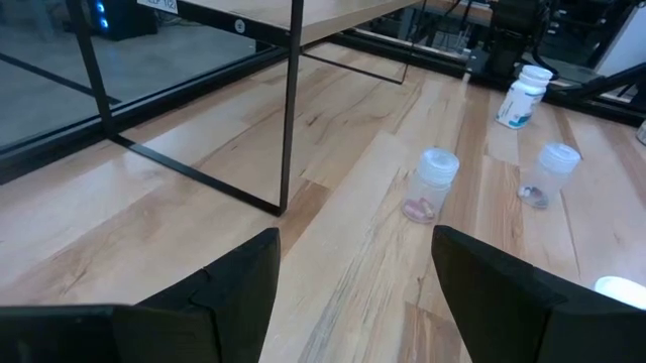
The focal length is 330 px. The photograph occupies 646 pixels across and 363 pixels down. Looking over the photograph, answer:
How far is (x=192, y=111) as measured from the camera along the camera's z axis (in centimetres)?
39.8

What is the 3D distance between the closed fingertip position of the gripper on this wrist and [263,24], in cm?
15.3

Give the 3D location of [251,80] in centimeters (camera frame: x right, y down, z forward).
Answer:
(-11.3, -16.1, 49.8)

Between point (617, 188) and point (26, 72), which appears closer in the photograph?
point (617, 188)

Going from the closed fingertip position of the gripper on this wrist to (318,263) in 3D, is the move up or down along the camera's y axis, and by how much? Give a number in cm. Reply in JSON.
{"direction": "down", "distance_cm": 3.9}

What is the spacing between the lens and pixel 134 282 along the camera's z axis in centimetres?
21.0

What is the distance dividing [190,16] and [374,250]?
214 millimetres

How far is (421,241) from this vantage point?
0.279 meters

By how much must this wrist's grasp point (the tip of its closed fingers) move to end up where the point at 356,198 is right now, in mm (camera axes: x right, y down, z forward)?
(19, -7, 203)

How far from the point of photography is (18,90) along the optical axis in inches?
76.85

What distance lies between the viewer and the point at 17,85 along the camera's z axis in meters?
2.003

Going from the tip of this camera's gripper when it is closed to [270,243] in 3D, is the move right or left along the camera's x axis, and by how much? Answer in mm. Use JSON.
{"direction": "left", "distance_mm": 26}

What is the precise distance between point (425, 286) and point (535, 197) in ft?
0.631

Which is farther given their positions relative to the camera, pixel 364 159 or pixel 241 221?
pixel 364 159

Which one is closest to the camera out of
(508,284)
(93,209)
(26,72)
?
(508,284)

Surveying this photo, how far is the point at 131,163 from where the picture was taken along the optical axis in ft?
0.997

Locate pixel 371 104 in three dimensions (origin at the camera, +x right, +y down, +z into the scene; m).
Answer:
(0.069, -0.122, 0.494)

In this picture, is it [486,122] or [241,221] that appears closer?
[241,221]

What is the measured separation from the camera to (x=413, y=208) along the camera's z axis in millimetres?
295

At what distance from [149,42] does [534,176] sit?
341.8 centimetres

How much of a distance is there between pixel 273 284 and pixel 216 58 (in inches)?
123.47

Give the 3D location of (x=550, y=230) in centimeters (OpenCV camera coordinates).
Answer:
(21.9, 4.4, 31.6)

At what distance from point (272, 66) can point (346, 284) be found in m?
0.439

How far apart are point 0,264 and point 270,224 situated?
172 mm

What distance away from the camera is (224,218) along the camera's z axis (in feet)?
0.873

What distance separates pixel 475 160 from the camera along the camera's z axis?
1.315 ft

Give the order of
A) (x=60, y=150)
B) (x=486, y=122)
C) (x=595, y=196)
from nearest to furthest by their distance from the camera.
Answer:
1. (x=60, y=150)
2. (x=595, y=196)
3. (x=486, y=122)
